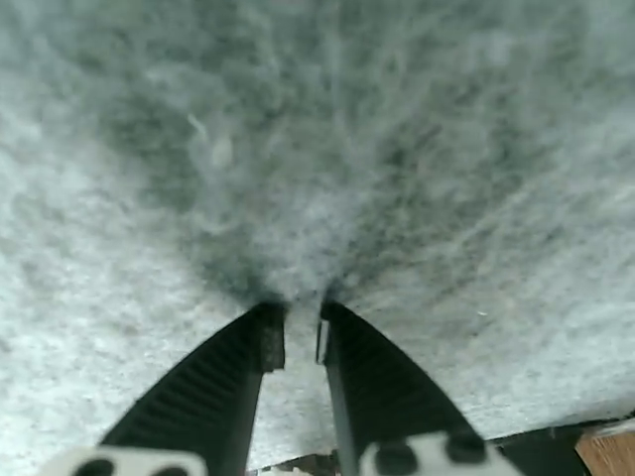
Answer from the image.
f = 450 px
Pixel (116,411) and pixel (593,97) differ in depth, and the closer of them is pixel (593,97).
In camera coordinates, pixel (532,70) has a depth of 7.4 cm.
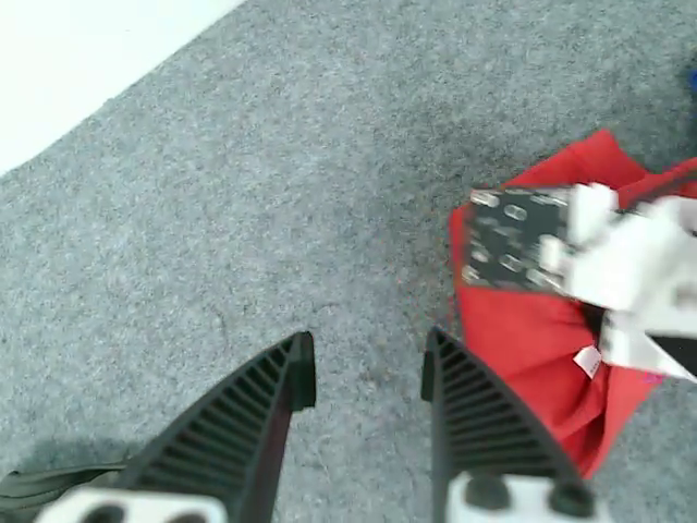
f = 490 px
Pixel (565,244) and pixel (75,159) differ in depth, and the closer of them is pixel (565,244).
In camera coordinates, pixel (508,263) has a depth of 17.9 cm.
